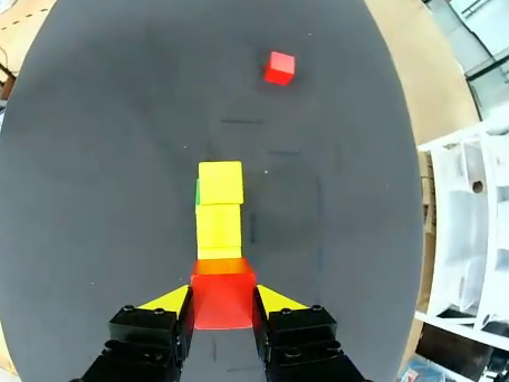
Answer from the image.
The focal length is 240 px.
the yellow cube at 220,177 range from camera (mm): 166
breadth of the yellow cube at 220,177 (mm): 31
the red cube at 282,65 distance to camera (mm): 248
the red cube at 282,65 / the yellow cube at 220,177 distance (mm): 185
